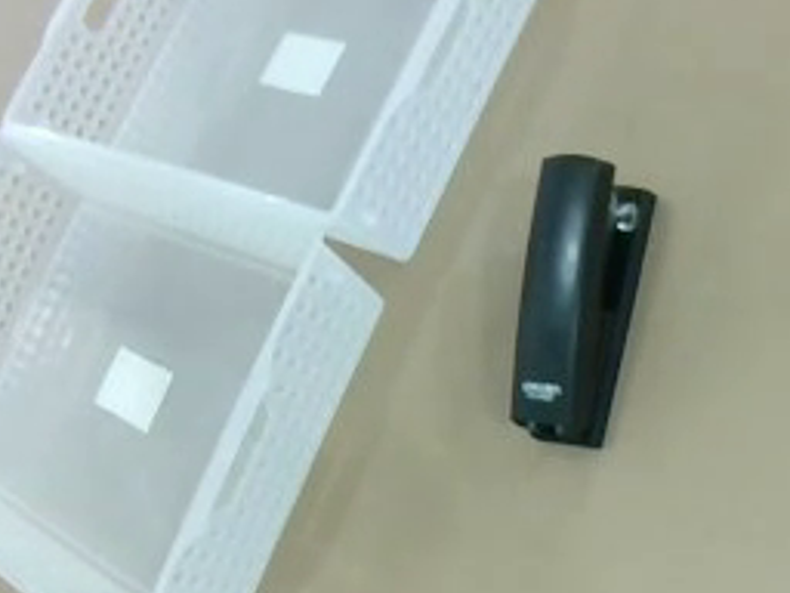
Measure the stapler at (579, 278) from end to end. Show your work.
True size: about 11.4 cm
Edges: (548, 438), (603, 163)
Size in pixels = sqrt((603 - 548)^2 + (438 - 163)^2) = 280 px
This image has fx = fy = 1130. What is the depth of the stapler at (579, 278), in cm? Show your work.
Distance = focal length * true size / size in pixels = 1130 * 11.4 / 280 = 46.0 cm
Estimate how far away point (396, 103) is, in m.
0.48
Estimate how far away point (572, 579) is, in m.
0.46
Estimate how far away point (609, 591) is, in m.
0.45
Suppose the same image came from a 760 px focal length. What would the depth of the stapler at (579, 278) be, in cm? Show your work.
Distance = focal length * true size / size in pixels = 760 * 11.4 / 280 = 30.9 cm
